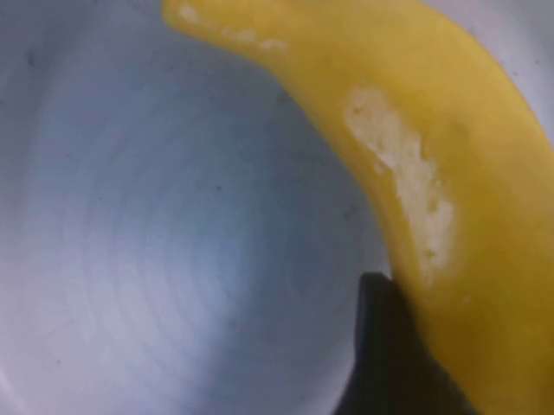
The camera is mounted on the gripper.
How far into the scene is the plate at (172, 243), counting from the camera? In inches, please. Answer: 5.1 inches
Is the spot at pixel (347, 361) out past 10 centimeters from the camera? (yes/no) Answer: yes
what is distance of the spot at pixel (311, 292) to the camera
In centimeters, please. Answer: 13.9 centimeters
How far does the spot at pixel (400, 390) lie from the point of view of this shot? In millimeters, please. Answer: 71 millimeters
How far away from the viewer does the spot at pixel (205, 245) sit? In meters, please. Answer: 0.132 meters
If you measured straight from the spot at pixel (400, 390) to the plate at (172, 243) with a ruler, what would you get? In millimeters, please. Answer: 75 millimeters
